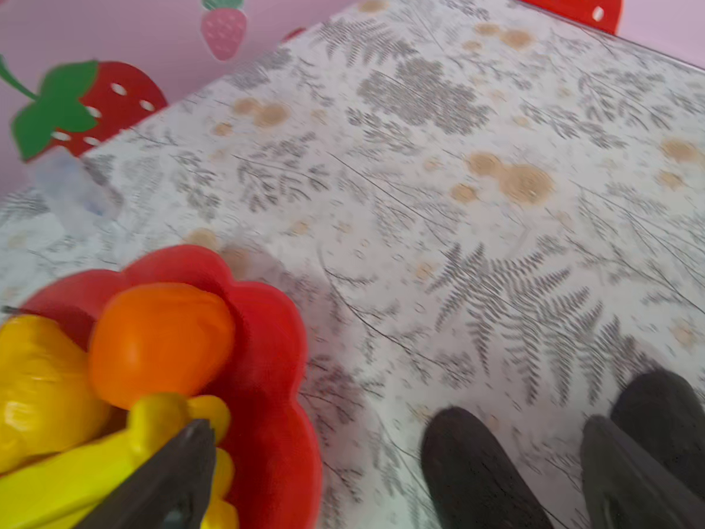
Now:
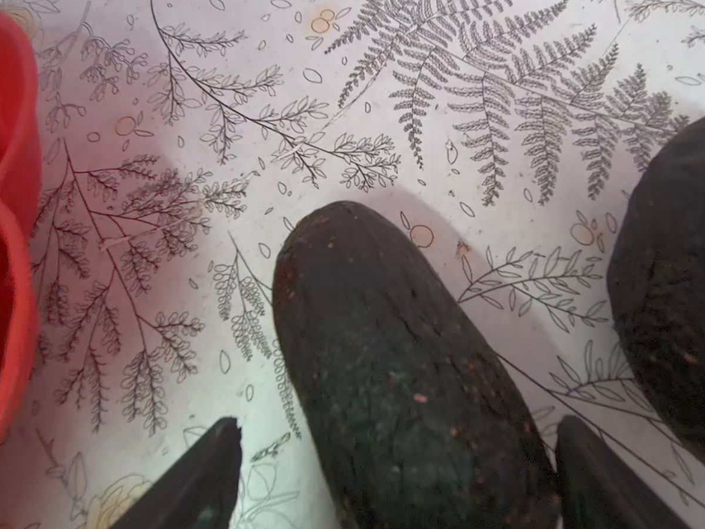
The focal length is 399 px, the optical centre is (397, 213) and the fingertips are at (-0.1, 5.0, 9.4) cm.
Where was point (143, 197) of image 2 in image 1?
[322, 382]
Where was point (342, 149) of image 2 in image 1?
[439, 359]
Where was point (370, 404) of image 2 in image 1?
[486, 526]
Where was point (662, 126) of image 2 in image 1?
[630, 358]
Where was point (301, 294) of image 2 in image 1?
[444, 463]
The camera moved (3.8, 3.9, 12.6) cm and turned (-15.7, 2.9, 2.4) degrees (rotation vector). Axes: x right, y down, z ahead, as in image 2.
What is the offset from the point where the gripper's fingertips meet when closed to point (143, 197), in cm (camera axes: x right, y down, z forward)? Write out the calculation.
Match in image 1: (322, 382)
Lens distortion: small
Corrected for the turn = (322, 382) rotated by (15.7, -2.9, -2.4) degrees = (312, 268)
Shift in x = 312 - 143 = 169 px
Pixels from centre = 312 - 397 = -85 px
Depth = (focal length * move right - pixels from centre * move ahead) / shift = (399 * 3.8 - (-85) * 12.6) / 169 = (1516.2 - (-1071)) / 169 = 2587.2 / 169 = 15.3 cm
Right of the camera = (x - centre x) * depth / focal length = (143 - 397) * 15.3 / 399 = -9.7 cm
Down from the camera = (y - centre y) * depth / focal length = (197 - 213) * 15.3 / 399 = -0.6 cm
Offset = (right, down, depth) - fingertips = (-9.7, -0.6, 15.3) - (-0.1, 5.0, 9.4) = (-9.6, -5.6, 5.9) cm
If I closed now, would that point be between the fingertips? no
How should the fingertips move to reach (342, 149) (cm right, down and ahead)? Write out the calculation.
Match in image 1: (439, 359)
Lens distortion: small, but non-square pixels can throw off triangulation
Depth: about 15.7 cm
Right of the camera = (x - centre x) * depth / focal length = (342 - 397) * 15.7 / 399 = -2.2 cm
Down from the camera = (y - centre y) * depth / focal length = (149 - 213) * 15.7 / 399 = -2.5 cm
Offset = (right, down, depth) - fingertips = (-2.2, -2.5, 15.7) - (-0.1, 5.0, 9.4) = (-2.1, -7.5, 6.3) cm
If I closed now, would that point be between the fingertips? no
